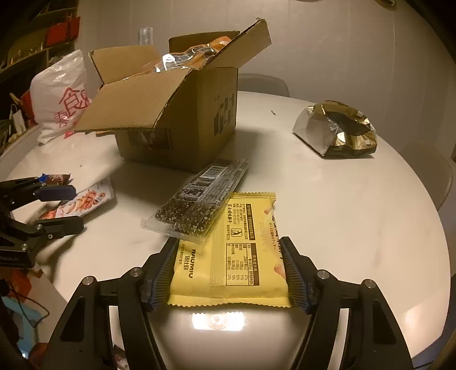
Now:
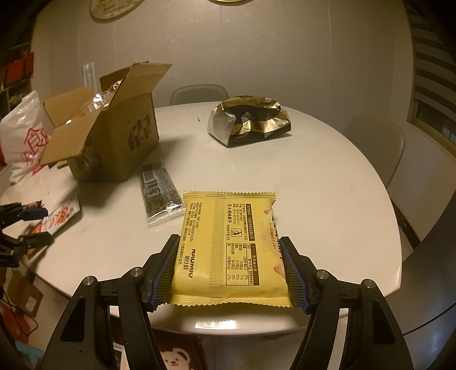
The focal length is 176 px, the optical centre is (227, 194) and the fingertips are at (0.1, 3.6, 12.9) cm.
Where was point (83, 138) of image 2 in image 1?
[161, 103]
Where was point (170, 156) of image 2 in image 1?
[255, 152]
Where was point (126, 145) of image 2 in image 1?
[212, 127]
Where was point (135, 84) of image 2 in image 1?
[241, 50]
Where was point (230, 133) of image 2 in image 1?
[330, 143]
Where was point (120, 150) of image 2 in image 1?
[204, 132]
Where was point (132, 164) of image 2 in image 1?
[211, 152]
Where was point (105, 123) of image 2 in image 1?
[194, 90]
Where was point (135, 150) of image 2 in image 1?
[218, 135]
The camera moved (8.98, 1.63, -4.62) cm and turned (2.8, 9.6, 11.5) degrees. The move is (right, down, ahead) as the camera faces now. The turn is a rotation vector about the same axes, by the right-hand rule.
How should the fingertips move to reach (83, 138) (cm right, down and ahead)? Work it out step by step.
In image 1: (161, 103)
Lens distortion: too large to triangulate
Depth by eye ≈ 14.4 cm
Right of the camera ≈ -16.5 cm
Down from the camera ≈ -6.5 cm
From the fingertips = (right, down, depth) - fingertips = (-16.5, -6.5, 14.4) - (0.1, 3.6, 12.9) = (-16.6, -10.1, 1.5) cm
Between the fingers? no
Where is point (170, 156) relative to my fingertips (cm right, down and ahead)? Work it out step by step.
In image 1: (255, 152)
Lens distortion: too large to triangulate
Depth by eye ≈ 29.0 cm
Right of the camera ≈ -10.0 cm
Down from the camera ≈ -6.6 cm
From the fingertips = (right, down, depth) - fingertips = (-10.0, -6.6, 29.0) - (0.1, 3.6, 12.9) = (-10.1, -10.2, 16.1) cm
Between the fingers? no
